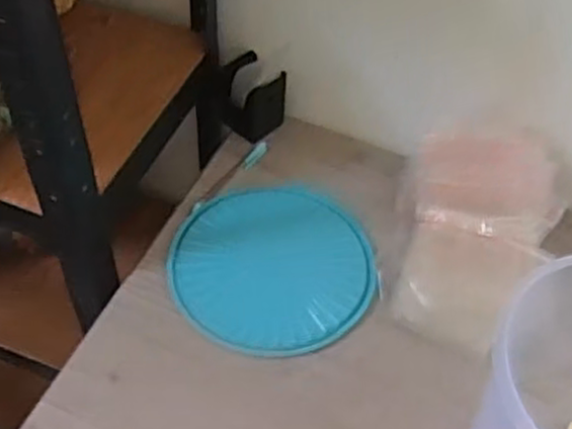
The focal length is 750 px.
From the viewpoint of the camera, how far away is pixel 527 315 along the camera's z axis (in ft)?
2.390

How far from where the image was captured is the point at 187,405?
2.305 feet

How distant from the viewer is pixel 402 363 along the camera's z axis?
0.713 m

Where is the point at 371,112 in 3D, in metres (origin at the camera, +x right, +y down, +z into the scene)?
(0.098, -0.117, 0.869)

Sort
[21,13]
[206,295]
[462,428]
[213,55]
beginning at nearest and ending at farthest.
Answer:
[21,13]
[462,428]
[206,295]
[213,55]

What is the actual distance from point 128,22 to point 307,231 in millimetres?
325

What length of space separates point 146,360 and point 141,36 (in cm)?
37.2

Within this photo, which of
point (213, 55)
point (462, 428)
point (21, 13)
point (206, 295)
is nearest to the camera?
point (21, 13)

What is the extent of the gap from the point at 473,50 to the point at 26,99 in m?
0.452

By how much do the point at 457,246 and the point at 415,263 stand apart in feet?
0.160

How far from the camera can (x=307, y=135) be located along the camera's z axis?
0.906 metres

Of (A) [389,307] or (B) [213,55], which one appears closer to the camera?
(A) [389,307]

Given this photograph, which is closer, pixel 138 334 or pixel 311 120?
pixel 138 334

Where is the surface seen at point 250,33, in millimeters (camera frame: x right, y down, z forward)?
(-40, -207, 864)

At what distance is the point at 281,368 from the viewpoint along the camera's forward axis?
0.729m

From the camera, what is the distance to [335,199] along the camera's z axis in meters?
0.841

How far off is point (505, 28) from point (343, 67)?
0.612 feet

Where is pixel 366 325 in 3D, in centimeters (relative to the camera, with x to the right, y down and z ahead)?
(8.0, 10.9, 74.0)

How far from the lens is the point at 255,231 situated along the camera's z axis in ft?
2.681

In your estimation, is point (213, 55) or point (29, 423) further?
point (213, 55)

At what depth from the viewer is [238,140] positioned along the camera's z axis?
35.91 inches

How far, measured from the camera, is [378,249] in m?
0.800

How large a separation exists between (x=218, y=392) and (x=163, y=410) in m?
0.053
